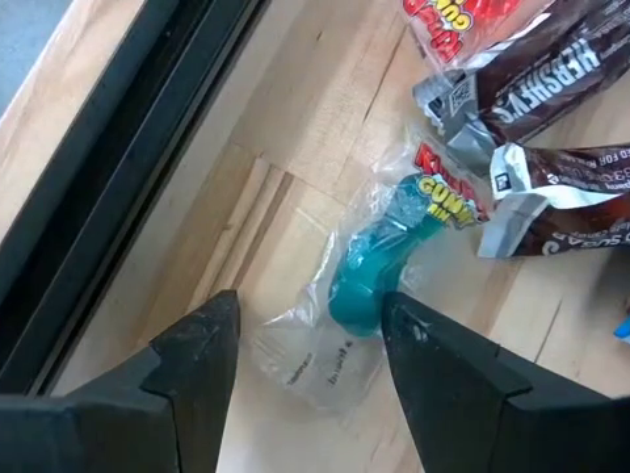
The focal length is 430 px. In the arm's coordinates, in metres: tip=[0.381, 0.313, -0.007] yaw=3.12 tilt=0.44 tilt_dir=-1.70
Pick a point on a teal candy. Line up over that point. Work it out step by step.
Teal candy: pixel (381, 247)
Going straight down, the gripper lands at: (316, 314)
Error right in the picture ≈ 0.015 m
Error up in the picture ≈ 0.016 m
Picture right, in the arm's axes = (cos(yaw), sin(yaw)) = (cos(3.12), sin(3.12)) = (-1.000, 0.022)
Picture up, in the arm's axes = (-sin(yaw), cos(yaw)) = (-0.022, -1.000)
Move = error right × picture right + error up × picture up = 0.015 × (-1.000, 0.022) + 0.016 × (-0.022, -1.000) = (-0.015, -0.016) m
Goal = tip + move = (0.381, 0.313) + (-0.015, -0.016) = (0.366, 0.297) m
Length of the move = √((-0.015)² + (-0.016)²) = 0.022 m
Lined up before moving (within 0.02 m)? 0.022 ≥ 0.02, so no
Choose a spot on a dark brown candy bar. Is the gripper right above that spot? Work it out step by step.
Dark brown candy bar: pixel (593, 197)
Going straight down, the gripper lands at: (316, 314)
Error right in the picture ≈ 0.060 m
Error up in the picture ≈ 0.027 m
Picture right, in the arm's axes = (cos(yaw), sin(yaw)) = (cos(3.12), sin(3.12)) = (-1.000, 0.022)
Picture up, in the arm's axes = (-sin(yaw), cos(yaw)) = (-0.022, -1.000)
Move = error right × picture right + error up × picture up = 0.060 × (-1.000, 0.022) + 0.027 × (-0.022, -1.000) = (-0.061, -0.026) m
Goal = tip + move = (0.381, 0.313) + (-0.061, -0.026) = (0.320, 0.287) m
Length of the move = √((-0.061)² + (-0.026)²) = 0.066 m
Lined up (within 0.02 m)? 0.066 ≥ 0.02, so no
